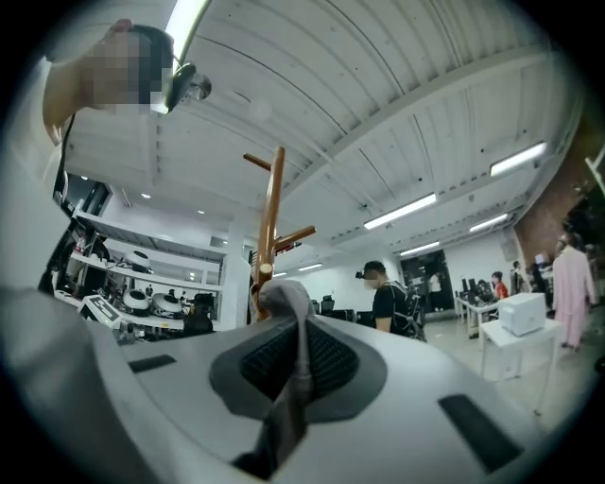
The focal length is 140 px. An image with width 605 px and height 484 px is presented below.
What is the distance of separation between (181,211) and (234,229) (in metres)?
1.349

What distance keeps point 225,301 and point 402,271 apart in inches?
200.35

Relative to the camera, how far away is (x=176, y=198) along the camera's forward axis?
1.951 meters

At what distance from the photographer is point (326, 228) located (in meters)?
3.208

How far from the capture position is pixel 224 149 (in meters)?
1.360

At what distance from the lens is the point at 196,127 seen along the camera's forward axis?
1031 mm

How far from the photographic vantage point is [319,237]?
139.14 inches

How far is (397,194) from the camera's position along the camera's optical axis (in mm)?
2091

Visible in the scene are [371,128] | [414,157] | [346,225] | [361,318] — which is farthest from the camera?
[361,318]

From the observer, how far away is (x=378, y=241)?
12.608ft

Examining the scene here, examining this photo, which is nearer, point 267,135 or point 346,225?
point 267,135

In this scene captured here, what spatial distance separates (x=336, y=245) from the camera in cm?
365.2

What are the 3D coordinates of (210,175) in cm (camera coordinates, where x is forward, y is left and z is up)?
(167.8, 131.2, 94.9)

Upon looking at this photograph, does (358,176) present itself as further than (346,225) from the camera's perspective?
No

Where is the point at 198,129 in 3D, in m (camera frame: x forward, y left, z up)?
(1.065, 1.126, 1.202)

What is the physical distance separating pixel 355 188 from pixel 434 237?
3125 millimetres

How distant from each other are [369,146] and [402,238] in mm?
3231

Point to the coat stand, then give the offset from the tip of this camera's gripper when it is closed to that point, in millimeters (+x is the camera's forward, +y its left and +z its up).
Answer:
(272, 217), offset (163, 54, 102)
